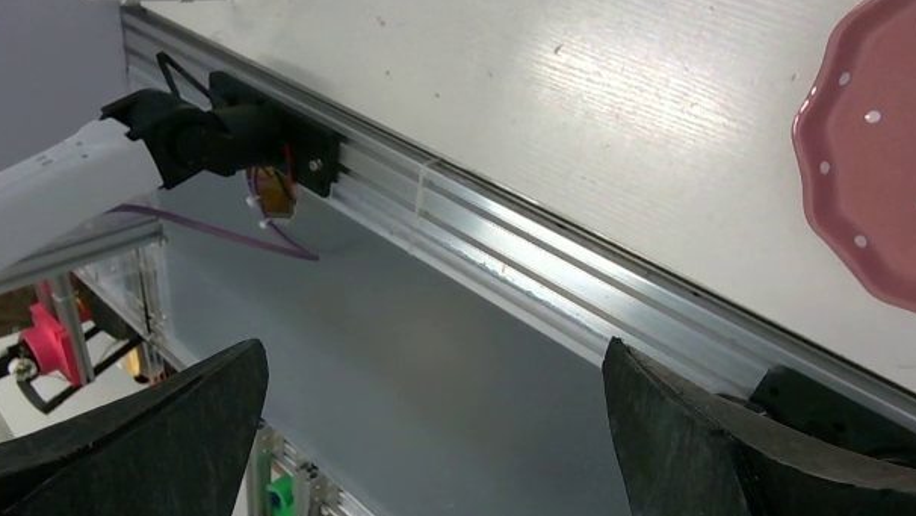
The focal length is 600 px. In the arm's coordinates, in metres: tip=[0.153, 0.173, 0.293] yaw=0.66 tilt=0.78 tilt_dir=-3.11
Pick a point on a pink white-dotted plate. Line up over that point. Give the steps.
Pink white-dotted plate: at (859, 124)
Spot straight below the gripper: (752, 147)
Offset right in the picture ≈ 0.050 m
Offset up in the picture ≈ 0.021 m
Picture right, in the arm's axes = (cos(yaw), sin(yaw)) = (cos(0.66), sin(0.66)) = (0.790, 0.613)
Picture up, in the arm's axes = (-sin(yaw), cos(yaw)) = (-0.613, 0.790)
Move = offset right × picture right + offset up × picture up = 0.050 × (0.790, 0.613) + 0.021 × (-0.613, 0.790) = (0.027, 0.047) m
New position = tip + move = (0.153, 0.173) + (0.027, 0.047) = (0.180, 0.220) m
Length of the move = √(0.027² + 0.047²) = 0.054 m
Lined up already (within 0.02 m)? 0.054 ≥ 0.02, so no
